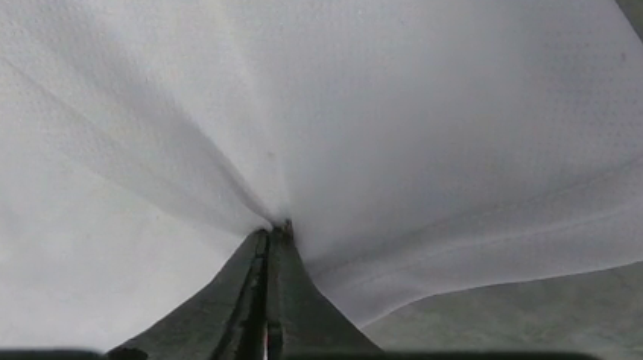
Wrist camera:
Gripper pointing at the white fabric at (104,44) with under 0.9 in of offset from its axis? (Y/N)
N

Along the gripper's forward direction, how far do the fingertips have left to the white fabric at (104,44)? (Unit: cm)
~1.8 cm

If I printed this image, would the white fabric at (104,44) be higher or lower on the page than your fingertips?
higher

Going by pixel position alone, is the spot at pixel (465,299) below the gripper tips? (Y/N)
Y

